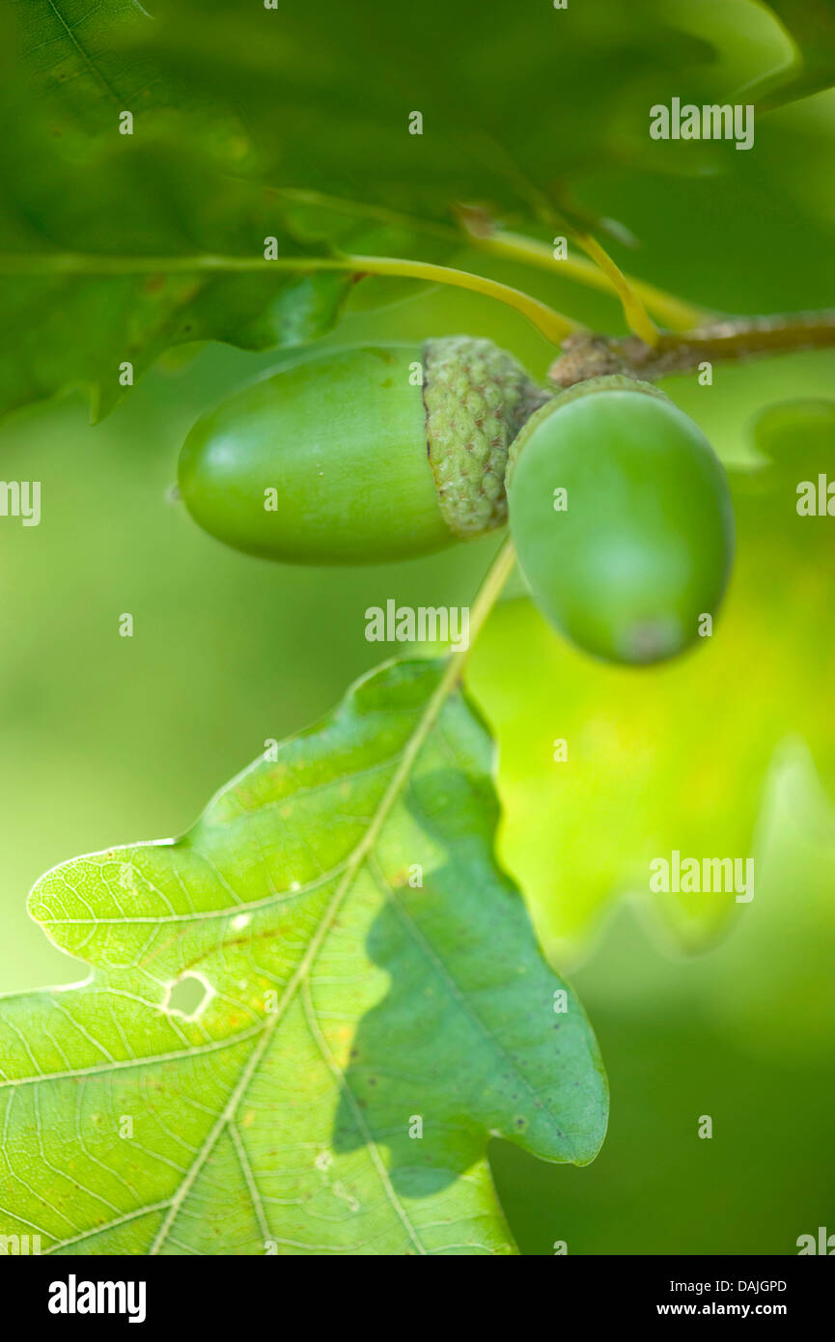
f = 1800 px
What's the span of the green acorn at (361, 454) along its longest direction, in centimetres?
2.9
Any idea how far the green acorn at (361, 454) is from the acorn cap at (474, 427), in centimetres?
1.0
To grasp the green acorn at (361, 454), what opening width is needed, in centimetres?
1.6
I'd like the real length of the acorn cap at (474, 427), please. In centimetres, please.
1.6
